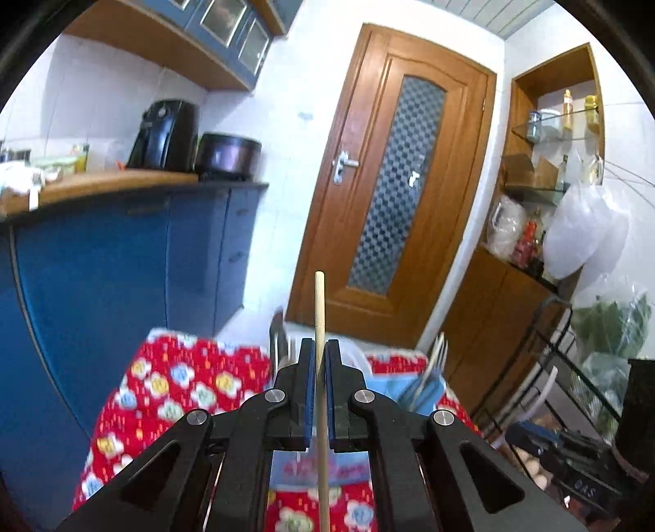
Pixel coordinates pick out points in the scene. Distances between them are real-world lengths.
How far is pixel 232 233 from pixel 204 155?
40.1cm

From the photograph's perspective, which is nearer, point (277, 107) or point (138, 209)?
point (138, 209)

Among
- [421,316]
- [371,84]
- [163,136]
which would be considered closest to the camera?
[163,136]

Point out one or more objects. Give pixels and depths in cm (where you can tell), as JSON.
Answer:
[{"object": "wooden door", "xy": [392, 172], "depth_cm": 121.2}, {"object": "box", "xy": [392, 385], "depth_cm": 25.3}, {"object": "wooden chopstick", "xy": [319, 303]}]

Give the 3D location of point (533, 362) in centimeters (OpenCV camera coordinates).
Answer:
(69.3, 27.0, 58.3)

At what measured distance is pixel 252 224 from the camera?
1.343m

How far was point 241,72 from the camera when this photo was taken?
0.892 m

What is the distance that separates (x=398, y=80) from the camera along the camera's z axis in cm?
100.6

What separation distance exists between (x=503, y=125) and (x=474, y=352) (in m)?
1.274

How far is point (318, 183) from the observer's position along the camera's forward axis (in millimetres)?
1258

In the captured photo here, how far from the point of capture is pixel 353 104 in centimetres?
108.6

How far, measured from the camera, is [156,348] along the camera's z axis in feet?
1.155

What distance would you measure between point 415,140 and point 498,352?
1103mm

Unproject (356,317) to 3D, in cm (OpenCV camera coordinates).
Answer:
(20.5, 22.5, 151.3)

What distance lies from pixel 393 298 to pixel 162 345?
1296 millimetres

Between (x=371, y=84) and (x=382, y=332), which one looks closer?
(x=371, y=84)

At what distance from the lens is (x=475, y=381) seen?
2.888ft

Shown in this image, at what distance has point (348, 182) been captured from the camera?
48.90 inches
